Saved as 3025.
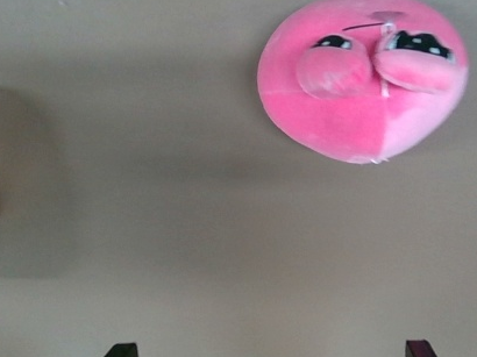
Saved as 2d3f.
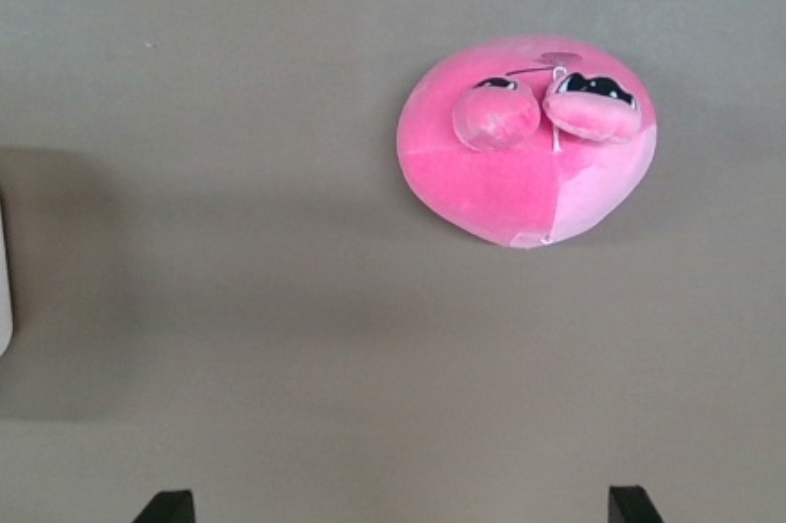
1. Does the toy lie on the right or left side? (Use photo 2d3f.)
Right
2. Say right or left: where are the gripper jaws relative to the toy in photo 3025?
Left
